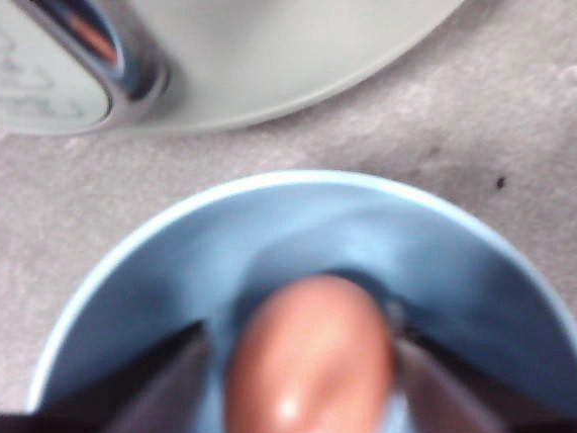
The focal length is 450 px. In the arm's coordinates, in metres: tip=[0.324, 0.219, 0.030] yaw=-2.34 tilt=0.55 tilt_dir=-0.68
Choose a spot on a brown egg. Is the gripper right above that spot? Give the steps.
Brown egg: pixel (310, 375)
Going straight down, the gripper lands at: (301, 329)
Error right in the picture ≈ 0.004 m
Error up in the picture ≈ -0.011 m
Picture right, in the arm's axes = (cos(yaw), sin(yaw)) = (cos(-2.34), sin(-2.34)) = (-0.696, -0.718)
Picture up, in the arm's axes = (-sin(yaw), cos(yaw)) = (0.718, -0.696)
Move = error right × picture right + error up × picture up = 0.004 × (-0.696, -0.718) + (-0.011) × (0.718, -0.696) = (-0.011, 0.005) m
Target = tip + move = (0.324, 0.219) + (-0.011, 0.005) = (0.313, 0.224) m
Length of the move = √((-0.011)² + 0.005²) = 0.012 m
Lined up (within 0.02 m)? 0.012 < 0.02, so yes
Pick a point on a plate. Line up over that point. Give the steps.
Plate: pixel (304, 217)
Going straight down, the gripper lands at: (301, 329)
Error right in the picture ≈ 0.002 m
Error up in the picture ≈ 0.028 m
Picture right, in the arm's axes = (cos(yaw), sin(yaw)) = (cos(-2.34), sin(-2.34)) = (-0.696, -0.718)
Picture up, in the arm's axes = (-sin(yaw), cos(yaw)) = (0.718, -0.696)
Move = error right × picture right + error up × picture up = 0.002 × (-0.696, -0.718) + 0.028 × (0.718, -0.696) = (0.019, -0.021) m
Target = tip + move = (0.324, 0.219) + (0.019, -0.021) = (0.343, 0.198) m
Length of the move = √(0.019² + (-0.021)²) = 0.028 m
Lined up before the move (within 0.02 m)? 0.028 ≥ 0.02, so no
